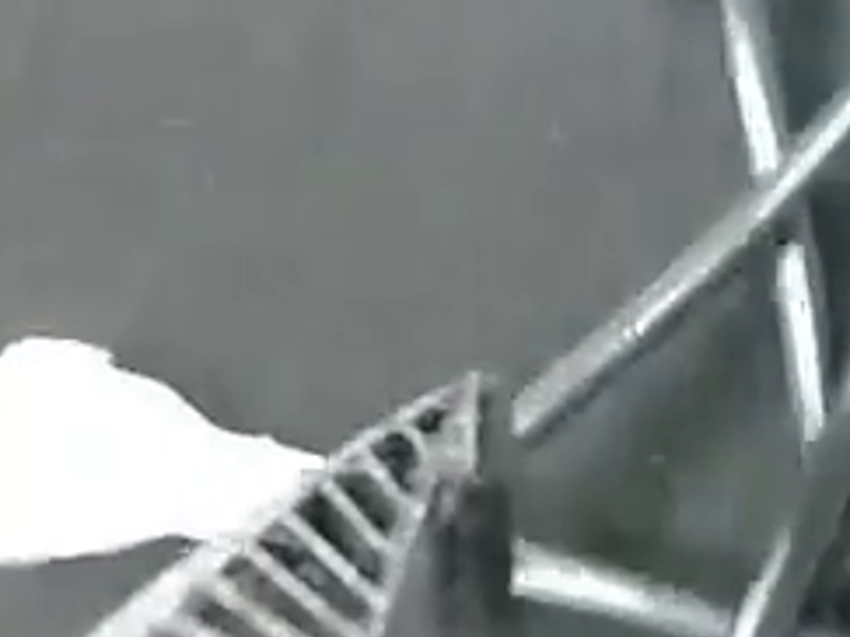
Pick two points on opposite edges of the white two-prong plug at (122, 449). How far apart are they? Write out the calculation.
Real span ≈ 2.3 cm
Edge pixels: (110, 354), (136, 548)
Span in pixels = √((136 - 110)² + (548 - 354)²) = 196 px
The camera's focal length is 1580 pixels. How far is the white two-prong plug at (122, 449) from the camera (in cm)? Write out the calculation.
Distance from the camera = focal length × real span / span in pixels = 1580 × 2.3 / 196 = 18.5 cm
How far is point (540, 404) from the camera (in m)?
0.16
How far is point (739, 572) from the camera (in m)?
0.16
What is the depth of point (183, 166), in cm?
18.5
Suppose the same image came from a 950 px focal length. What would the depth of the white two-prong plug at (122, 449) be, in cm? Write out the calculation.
Distance from the camera = focal length × real span / span in pixels = 950 × 2.3 / 196 = 11.1 cm
